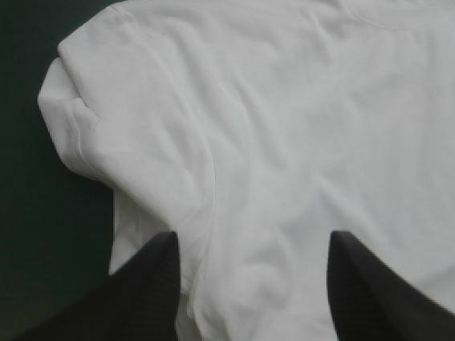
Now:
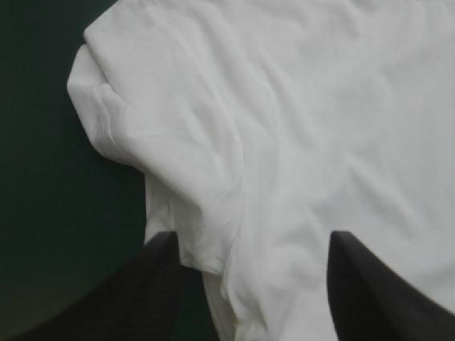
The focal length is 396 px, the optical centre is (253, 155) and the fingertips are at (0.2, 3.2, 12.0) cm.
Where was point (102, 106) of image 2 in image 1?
[73, 121]
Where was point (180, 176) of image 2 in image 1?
[149, 193]
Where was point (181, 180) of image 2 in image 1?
[151, 197]
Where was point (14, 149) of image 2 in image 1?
out of view
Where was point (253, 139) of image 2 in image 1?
[224, 158]
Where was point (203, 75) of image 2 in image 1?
[177, 93]
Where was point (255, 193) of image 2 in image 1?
[225, 212]
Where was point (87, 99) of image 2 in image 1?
[57, 112]
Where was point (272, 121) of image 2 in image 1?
[244, 141]
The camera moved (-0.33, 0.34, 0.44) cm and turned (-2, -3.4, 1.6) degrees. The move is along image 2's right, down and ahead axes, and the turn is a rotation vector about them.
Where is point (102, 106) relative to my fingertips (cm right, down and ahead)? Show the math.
In image 1: (73, 121)
Lens distortion: small
Corrected for the turn = (73, 121) rotated by (2, 3.4, -1.6) degrees = (99, 113)
Disparity in y = 113 - 106 = 7 px, too small to triangulate
Estimated depth ~ 25.6 cm
Right of the camera = (x - centre x) * depth / focal length = (102 - 253) * 25.6 / 396 = -9.8 cm
Down from the camera = (y - centre y) * depth / focal length = (106 - 155) * 25.6 / 396 = -3.2 cm
From the fingertips = (right, down, depth) - fingertips = (-9.8, -3.2, 25.6) - (0.2, 3.2, 12.0) = (-10.0, -6.4, 13.6) cm
Between the fingers? no
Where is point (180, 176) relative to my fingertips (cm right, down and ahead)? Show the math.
In image 1: (149, 193)
Lens distortion: small
Corrected for the turn = (149, 193) rotated by (2, 3.4, -1.6) degrees = (175, 181)
Disparity in x = 175 - 180 = -5 px, too small to triangulate
Estimated depth ~ 23.4 cm
Right of the camera = (x - centre x) * depth / focal length = (180 - 253) * 23.4 / 396 = -4.3 cm
Down from the camera = (y - centre y) * depth / focal length = (176 - 155) * 23.4 / 396 = 1.2 cm
From the fingertips = (right, down, depth) - fingertips = (-4.3, 1.2, 23.4) - (0.2, 3.2, 12.0) = (-4.5, -2.0, 11.4) cm
Between the fingers? no
